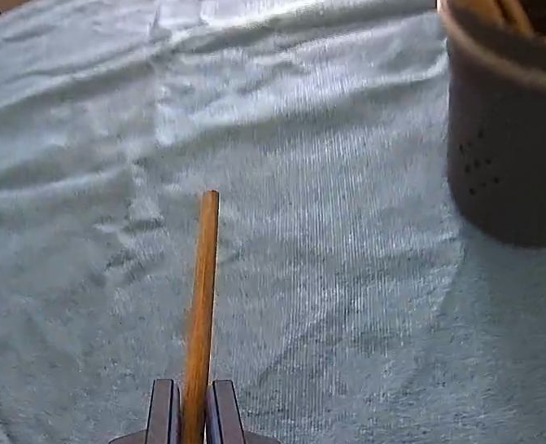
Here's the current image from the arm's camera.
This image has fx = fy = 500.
**Would you say pixel (277, 340) is behind pixel (126, 183), depth-wise, from the camera's view?**
No

**Would you say pixel (1, 400) is behind pixel (449, 395), depth-wise, from the camera's view?**
Yes

**Would you say pixel (320, 165) is behind pixel (261, 349), depth-wise, from the camera's view?**
Yes

**Pixel (449, 395) from pixel (277, 340), distance? Give it in cm.**
Between pixel (449, 395) and pixel (277, 340), the distance is 7.0 centimetres.

**How far into the scene is pixel (378, 366), counting from the camera? Give it in cm.**
From the viewpoint of this photo, pixel (378, 366) is 17.7 centimetres away.

